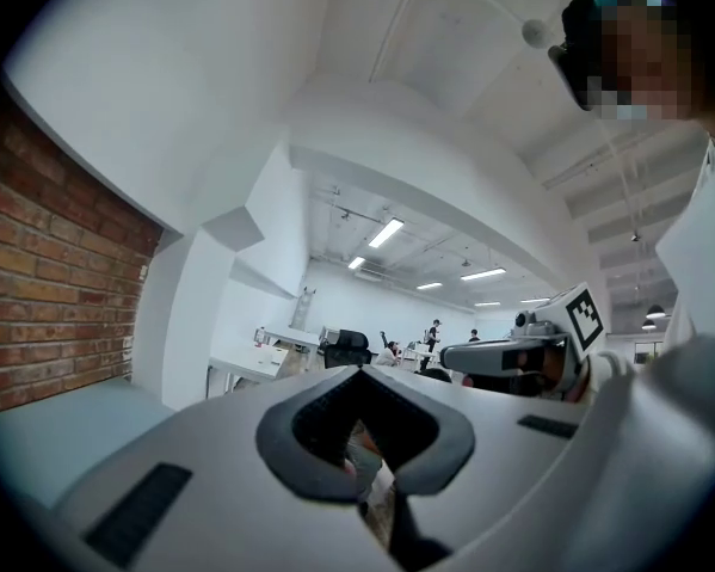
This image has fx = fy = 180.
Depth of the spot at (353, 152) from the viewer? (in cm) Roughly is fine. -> about 92 centimetres
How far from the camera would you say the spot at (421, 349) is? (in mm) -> about 4561 millimetres
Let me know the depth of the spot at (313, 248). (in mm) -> about 4793 millimetres
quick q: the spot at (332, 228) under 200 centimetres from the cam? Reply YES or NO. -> NO
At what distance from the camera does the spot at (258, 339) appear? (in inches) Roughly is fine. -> about 61 inches
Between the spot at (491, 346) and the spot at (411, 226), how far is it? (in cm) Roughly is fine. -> about 333 centimetres
